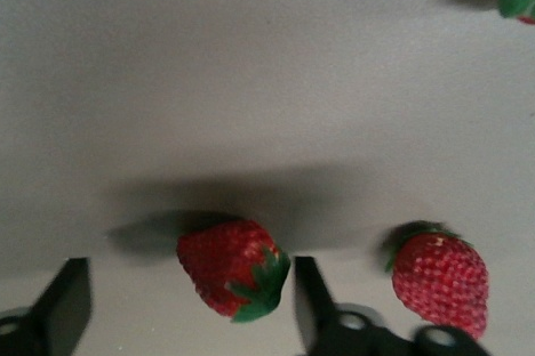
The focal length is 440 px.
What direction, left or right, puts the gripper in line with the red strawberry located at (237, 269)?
Right.
